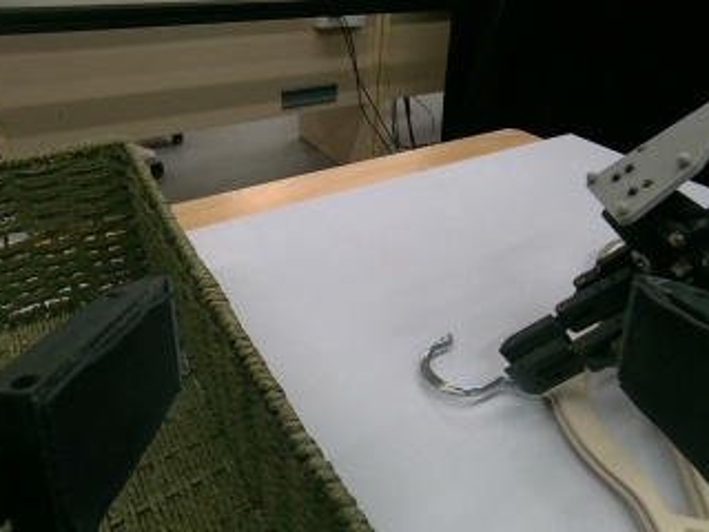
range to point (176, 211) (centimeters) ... 50.8
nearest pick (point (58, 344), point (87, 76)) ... point (58, 344)
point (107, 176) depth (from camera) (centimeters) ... 31.8
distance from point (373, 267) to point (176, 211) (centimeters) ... 23.5
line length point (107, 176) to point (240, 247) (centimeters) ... 13.3
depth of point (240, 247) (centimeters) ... 42.6
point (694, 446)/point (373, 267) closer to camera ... point (694, 446)
